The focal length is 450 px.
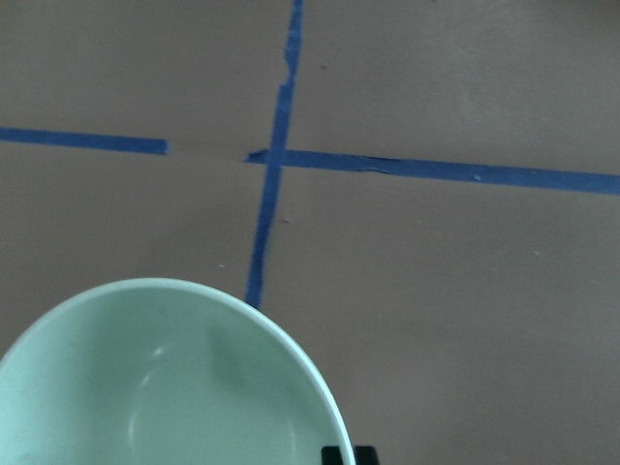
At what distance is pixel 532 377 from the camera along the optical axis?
21.6 centimetres

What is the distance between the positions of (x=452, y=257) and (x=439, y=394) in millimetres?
70

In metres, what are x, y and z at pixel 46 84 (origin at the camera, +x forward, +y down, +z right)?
(0.310, -0.101, -0.184)

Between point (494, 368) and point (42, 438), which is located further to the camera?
point (494, 368)

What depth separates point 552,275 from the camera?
8.73 inches

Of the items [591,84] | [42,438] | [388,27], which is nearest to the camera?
[42,438]

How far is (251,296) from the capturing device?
0.830 feet

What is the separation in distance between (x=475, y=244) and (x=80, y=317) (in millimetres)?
185

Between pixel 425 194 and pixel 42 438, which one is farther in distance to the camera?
pixel 425 194

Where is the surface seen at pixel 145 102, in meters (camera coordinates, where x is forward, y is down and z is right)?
(0.290, -0.083, -0.107)

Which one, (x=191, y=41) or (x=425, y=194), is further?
(x=191, y=41)

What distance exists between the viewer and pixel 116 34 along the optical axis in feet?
0.998

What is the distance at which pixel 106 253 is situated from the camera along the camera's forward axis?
27.8 centimetres

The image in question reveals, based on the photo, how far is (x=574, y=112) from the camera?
0.233 meters

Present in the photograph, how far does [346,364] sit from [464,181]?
0.115 metres

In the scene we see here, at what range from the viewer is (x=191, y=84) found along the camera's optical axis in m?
0.285

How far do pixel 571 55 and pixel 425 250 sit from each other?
0.426 feet

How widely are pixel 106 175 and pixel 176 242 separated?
69 mm

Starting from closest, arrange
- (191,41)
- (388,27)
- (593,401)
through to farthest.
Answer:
(593,401) < (388,27) < (191,41)

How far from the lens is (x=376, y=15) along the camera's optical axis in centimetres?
26.6

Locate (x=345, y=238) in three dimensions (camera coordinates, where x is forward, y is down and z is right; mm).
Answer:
(247, 4, 19)

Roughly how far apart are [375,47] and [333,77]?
0.096 feet

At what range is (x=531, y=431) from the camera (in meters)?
0.212
